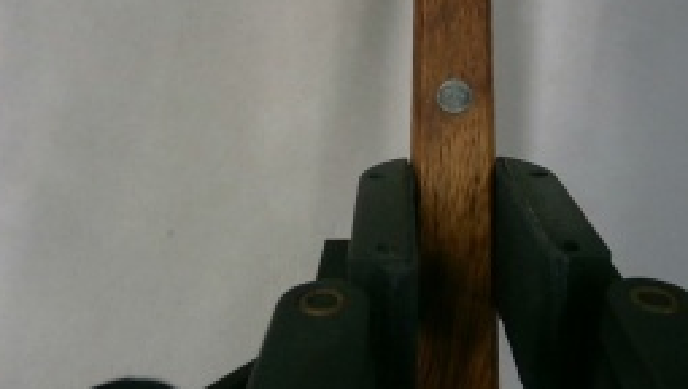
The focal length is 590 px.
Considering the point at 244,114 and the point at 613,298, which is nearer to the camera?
the point at 613,298

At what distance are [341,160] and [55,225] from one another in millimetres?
75

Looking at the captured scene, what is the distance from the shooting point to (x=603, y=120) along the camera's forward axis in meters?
0.137

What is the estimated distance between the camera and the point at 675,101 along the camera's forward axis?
135 mm

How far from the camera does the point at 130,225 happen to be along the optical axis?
0.509 ft

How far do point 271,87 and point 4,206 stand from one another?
0.076m

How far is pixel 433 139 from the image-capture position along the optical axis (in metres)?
0.088

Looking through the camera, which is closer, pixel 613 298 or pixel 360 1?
pixel 613 298

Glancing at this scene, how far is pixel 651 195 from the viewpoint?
0.134 metres

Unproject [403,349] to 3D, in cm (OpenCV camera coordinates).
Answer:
(0.7, 1.8, 7.0)

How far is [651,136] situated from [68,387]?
0.514ft

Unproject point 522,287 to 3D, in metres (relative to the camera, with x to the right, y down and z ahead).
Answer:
(0.024, 0.012, 0.076)

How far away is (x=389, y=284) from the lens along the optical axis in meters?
0.068

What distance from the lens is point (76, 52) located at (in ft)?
0.528

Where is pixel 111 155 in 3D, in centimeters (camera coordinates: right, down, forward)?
(-5.9, -1.0, 15.7)

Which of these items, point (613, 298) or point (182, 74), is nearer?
point (613, 298)

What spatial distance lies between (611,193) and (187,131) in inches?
4.22

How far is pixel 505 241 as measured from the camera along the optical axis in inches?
3.29

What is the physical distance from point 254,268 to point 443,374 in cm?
7.2

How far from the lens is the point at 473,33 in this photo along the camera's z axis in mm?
87

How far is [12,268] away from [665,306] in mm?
155
